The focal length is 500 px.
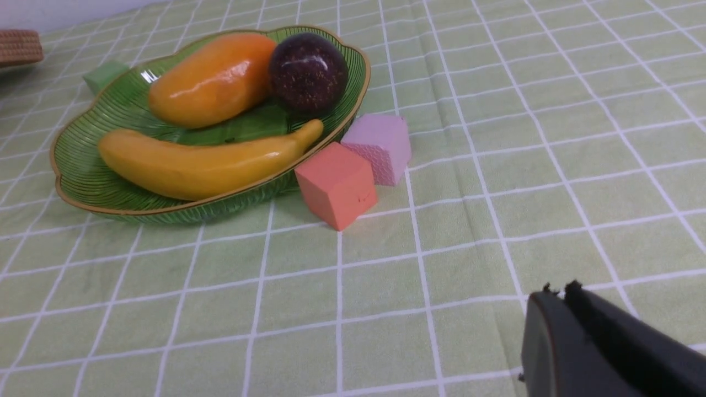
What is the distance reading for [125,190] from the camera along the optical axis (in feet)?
1.242

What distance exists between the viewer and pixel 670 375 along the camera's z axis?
0.079 m

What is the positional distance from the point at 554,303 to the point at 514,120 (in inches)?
11.15

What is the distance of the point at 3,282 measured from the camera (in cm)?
34.4

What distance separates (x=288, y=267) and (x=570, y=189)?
0.177m

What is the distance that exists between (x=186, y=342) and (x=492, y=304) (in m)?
0.167

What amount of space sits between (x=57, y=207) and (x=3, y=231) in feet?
0.139

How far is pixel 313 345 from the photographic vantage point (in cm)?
25.9

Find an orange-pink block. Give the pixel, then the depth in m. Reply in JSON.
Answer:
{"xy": [336, 184], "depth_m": 0.295}

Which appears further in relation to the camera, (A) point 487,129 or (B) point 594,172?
(A) point 487,129

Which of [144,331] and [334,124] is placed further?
[334,124]

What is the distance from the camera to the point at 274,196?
35.4 cm

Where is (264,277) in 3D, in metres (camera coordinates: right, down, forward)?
(-0.060, 0.042, 0.301)

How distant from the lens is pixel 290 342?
0.264 metres

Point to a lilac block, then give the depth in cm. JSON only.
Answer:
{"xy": [379, 146], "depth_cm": 31.7}

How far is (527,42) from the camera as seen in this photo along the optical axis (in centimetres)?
44.0

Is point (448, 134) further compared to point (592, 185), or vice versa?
point (448, 134)

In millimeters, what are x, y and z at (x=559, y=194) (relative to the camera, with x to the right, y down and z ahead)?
(118, -8, 303)

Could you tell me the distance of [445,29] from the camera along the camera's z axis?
1.608 feet
